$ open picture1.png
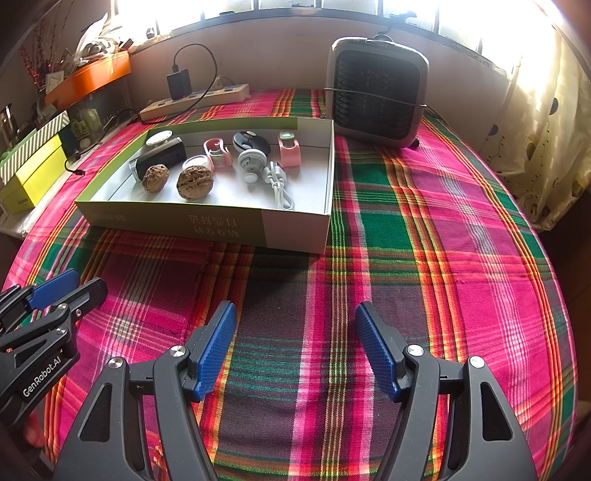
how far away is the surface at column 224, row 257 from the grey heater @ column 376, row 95 22.0 centimeters.
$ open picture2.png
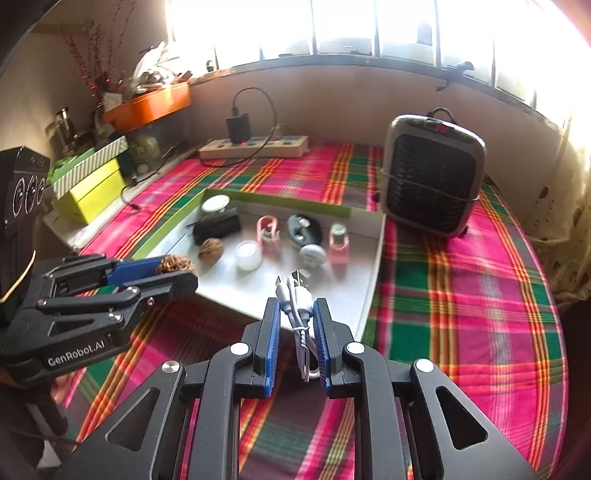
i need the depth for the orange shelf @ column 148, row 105 38.0 centimeters.
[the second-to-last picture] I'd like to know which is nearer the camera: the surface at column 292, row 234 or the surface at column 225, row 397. The surface at column 225, row 397.
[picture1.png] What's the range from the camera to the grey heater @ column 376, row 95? 19.2 centimeters.
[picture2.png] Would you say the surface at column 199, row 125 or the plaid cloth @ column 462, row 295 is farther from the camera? The surface at column 199, row 125.
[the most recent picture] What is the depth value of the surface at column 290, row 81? 42.9 centimeters.
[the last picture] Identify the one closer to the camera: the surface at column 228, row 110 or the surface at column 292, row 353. The surface at column 292, row 353.
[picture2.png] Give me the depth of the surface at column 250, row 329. 9.5 centimeters.
